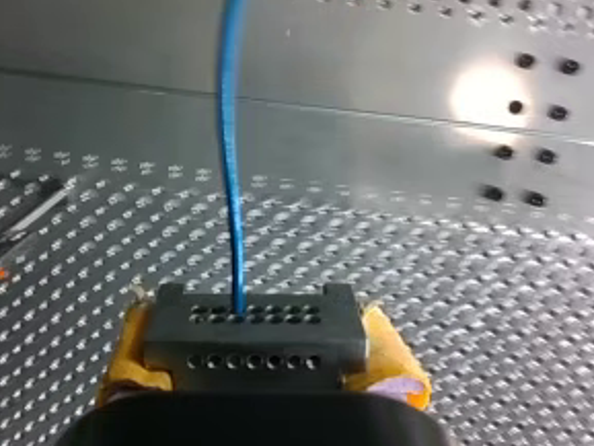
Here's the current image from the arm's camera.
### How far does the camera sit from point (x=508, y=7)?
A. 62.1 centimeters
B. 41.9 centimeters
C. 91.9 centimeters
B. 41.9 centimeters

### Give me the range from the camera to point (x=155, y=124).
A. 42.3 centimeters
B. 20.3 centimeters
A. 42.3 centimeters

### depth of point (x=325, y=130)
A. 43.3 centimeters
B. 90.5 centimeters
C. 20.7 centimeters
A. 43.3 centimeters

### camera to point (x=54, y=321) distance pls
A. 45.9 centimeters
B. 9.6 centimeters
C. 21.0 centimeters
A. 45.9 centimeters

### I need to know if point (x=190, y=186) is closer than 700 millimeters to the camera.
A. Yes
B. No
A. Yes

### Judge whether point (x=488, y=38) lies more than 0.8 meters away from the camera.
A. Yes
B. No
B. No

